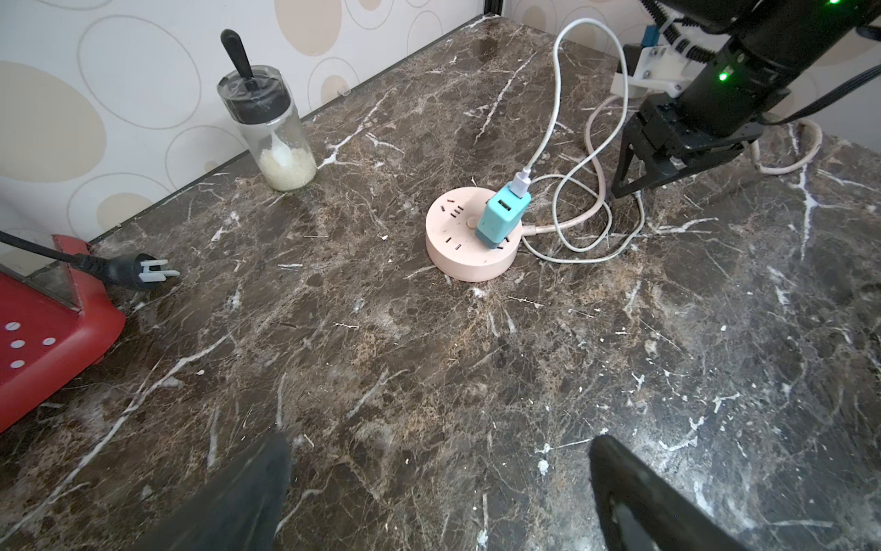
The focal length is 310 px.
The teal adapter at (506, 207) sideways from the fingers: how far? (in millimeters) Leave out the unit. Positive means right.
60
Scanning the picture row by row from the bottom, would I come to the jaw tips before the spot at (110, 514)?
no
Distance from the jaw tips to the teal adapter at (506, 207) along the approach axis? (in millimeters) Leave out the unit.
201
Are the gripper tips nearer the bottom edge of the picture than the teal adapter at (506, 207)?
yes
